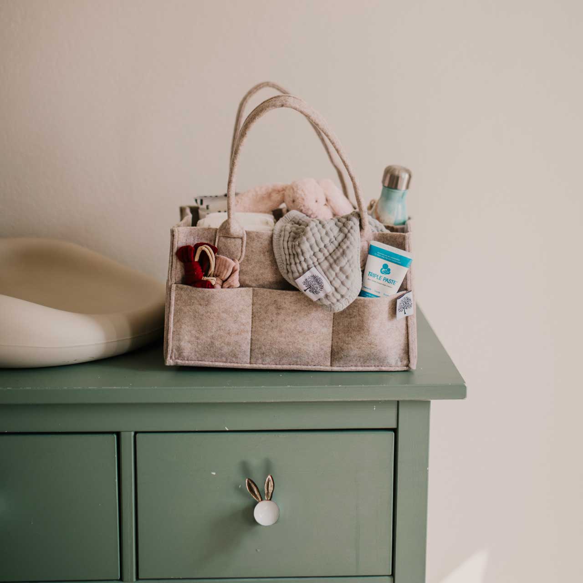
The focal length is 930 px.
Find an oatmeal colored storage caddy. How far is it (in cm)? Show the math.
Location: (273, 300)
Opposite edges: (175, 226), (413, 368)
Size in the image = √((413 − 175)² + (368 − 226)²) = 277 px
True size ≈ 36.4 cm
Distance = focal length × true size ÷ size in the image = 930 × 36.4 ÷ 277 = 122.2 cm
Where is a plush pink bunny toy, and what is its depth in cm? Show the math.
Location: (297, 198)
Opposite edges: (237, 197), (349, 200)
Size in the image = √((349 − 237)² + (200 − 197)²) = 112 px
True size ≈ 16.3 cm
Distance = focal length × true size ÷ size in the image = 930 × 16.3 ÷ 112 = 135.3 cm
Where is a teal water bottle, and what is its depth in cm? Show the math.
Location: (392, 196)
Opposite edges: (386, 224), (399, 166)
Size in the image = √((399 − 386)² + (224 − 166)²) = 59 px
True size ≈ 8.5 cm
Distance = focal length × true size ÷ size in the image = 930 × 8.5 ÷ 59 = 134.0 cm
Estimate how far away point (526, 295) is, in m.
1.754
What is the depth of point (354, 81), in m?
1.660
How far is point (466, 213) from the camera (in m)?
1.716
